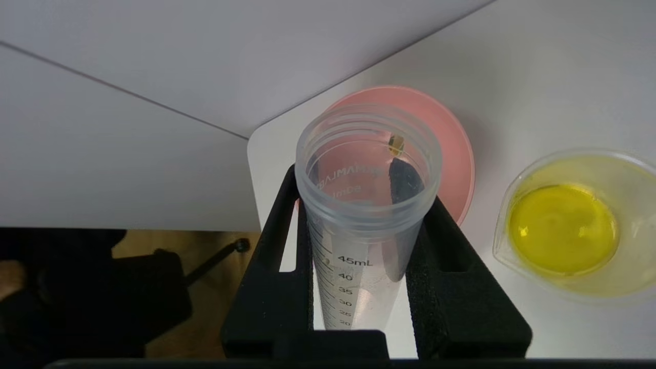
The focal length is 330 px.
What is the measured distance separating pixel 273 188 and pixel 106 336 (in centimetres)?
73.8

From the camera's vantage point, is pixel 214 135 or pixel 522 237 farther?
pixel 214 135

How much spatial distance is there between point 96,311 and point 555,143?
99.9 cm

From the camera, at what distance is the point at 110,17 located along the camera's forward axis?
22.6 cm

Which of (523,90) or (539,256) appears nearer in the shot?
(539,256)

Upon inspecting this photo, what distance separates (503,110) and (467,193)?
116 mm

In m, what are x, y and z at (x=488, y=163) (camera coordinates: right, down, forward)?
(0.147, -0.016, 0.295)

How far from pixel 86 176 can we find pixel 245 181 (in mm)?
243

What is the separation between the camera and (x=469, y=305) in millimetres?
69

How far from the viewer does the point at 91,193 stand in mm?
474

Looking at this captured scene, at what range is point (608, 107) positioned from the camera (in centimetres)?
26.0

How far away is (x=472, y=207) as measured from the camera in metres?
0.297

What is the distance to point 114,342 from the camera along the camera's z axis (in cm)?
82.4

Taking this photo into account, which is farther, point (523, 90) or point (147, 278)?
point (147, 278)

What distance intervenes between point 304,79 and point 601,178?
279 mm

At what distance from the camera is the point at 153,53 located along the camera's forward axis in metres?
0.265

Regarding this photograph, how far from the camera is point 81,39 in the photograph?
0.236 m

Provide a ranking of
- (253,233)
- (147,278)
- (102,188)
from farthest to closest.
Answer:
1. (253,233)
2. (147,278)
3. (102,188)

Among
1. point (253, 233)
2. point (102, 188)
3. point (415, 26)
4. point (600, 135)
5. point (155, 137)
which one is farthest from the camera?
point (253, 233)

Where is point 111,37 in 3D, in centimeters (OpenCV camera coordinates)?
(-15.7, -10.7, 24.1)

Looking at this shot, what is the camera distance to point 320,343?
0.062 meters

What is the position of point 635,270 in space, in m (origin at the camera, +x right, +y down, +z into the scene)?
(0.226, 0.064, 0.238)

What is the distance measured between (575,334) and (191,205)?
60.6cm
